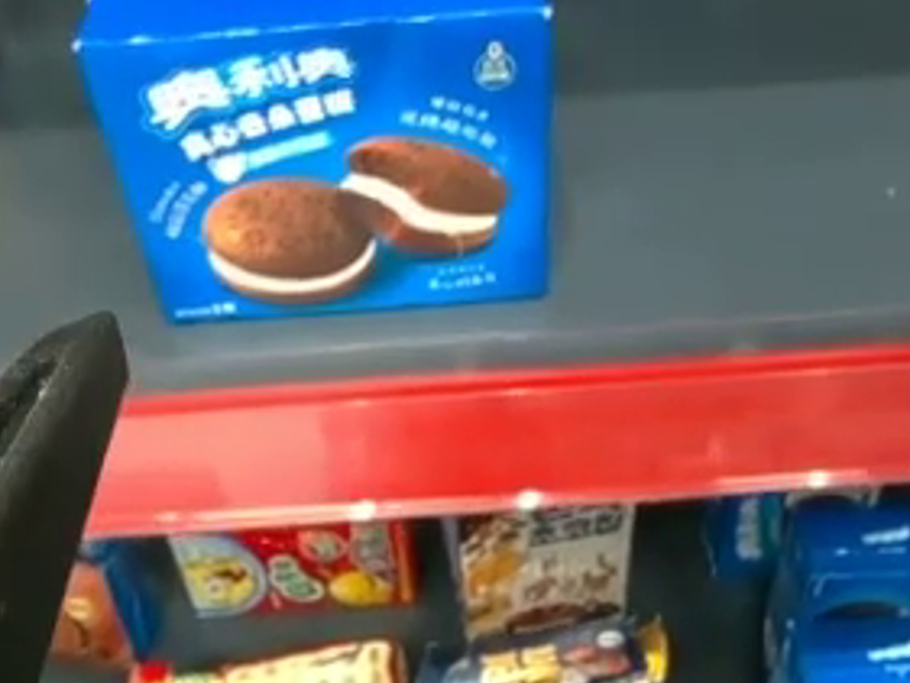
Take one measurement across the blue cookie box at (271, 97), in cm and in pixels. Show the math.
Actual size ~ 10.1 cm
Opposite edges: (100, 111), (549, 76)
Size in the image = sqrt((549 - 100)**2 + (111 - 76)**2) = 450 px
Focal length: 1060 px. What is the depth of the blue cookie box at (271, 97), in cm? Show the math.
Distance from the camera = focal length * actual size / size in the image = 1060 * 10.1 / 450 = 23.8 cm
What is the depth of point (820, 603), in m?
0.544
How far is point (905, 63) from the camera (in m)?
0.353
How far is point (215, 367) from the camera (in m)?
0.272
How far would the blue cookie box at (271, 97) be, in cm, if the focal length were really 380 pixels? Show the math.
Distance from the camera = focal length * actual size / size in the image = 380 * 10.1 / 450 = 8.5 cm
